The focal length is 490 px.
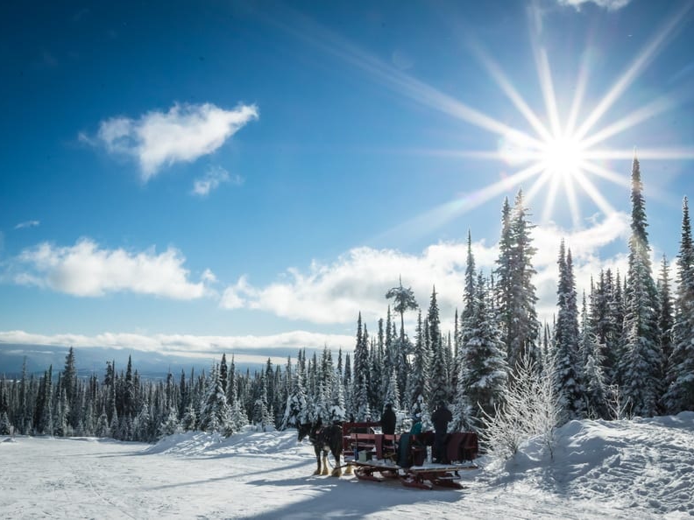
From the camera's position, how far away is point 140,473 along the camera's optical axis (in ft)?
60.3

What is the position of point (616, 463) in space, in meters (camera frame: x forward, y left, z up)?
(13.35, -7.30, -5.53)

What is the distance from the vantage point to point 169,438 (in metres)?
40.2

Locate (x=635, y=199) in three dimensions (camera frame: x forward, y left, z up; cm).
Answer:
(4184, -2451, 515)

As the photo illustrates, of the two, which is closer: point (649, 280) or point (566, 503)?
point (566, 503)

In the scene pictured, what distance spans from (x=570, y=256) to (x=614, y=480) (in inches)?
1384

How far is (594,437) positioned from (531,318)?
22.3 m

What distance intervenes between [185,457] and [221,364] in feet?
130

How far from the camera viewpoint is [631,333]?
3872 cm

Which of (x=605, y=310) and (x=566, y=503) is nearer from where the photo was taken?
(x=566, y=503)

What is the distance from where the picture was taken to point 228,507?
433 inches

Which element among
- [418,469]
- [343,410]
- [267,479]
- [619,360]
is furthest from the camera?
[343,410]

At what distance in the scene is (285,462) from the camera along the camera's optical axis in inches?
916

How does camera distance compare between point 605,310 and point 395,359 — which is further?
point 395,359

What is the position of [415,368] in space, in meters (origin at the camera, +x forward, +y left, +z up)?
(58.05, -8.13, -12.92)

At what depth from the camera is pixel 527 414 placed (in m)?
17.6

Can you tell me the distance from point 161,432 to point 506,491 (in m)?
76.9

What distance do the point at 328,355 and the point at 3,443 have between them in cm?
4209

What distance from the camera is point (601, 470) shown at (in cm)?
1327

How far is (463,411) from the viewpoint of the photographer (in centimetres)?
2883

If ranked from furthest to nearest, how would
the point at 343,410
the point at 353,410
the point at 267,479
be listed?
the point at 353,410, the point at 343,410, the point at 267,479

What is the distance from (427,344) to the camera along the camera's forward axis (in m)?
65.3

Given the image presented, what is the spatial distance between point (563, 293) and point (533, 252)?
675cm
